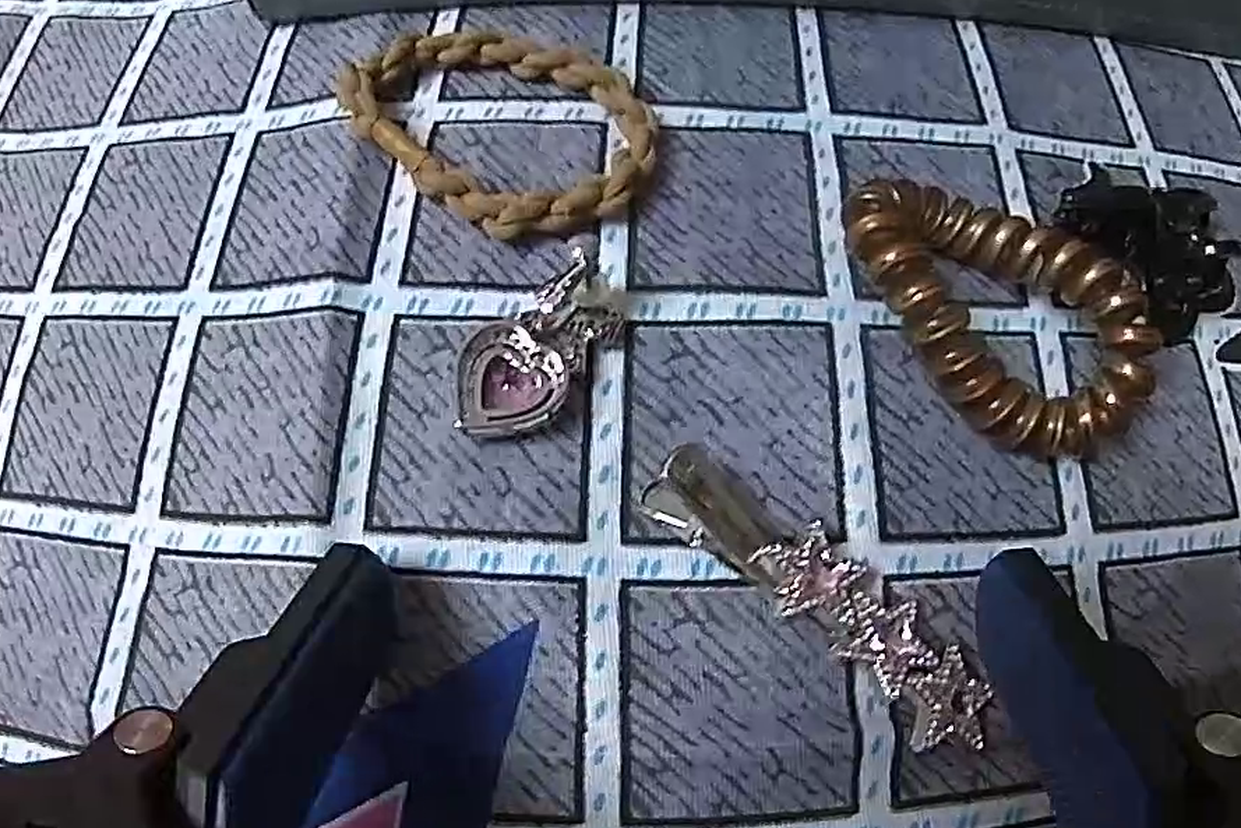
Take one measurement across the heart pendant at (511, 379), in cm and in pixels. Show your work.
True span ~ 3.4 cm
Edge pixels: (456, 427), (612, 293)
Span in the image = sqrt((612 - 456)**2 + (427 - 293)**2) = 206 px
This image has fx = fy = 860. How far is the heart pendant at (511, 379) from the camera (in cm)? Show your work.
Distance = focal length * true span / span in the image = 860 * 3.4 / 206 = 14.2 cm
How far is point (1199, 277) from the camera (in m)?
0.15
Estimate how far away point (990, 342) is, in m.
0.15
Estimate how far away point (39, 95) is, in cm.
16.1
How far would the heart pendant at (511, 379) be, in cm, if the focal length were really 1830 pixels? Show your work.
Distance = focal length * true span / span in the image = 1830 * 3.4 / 206 = 30.2 cm
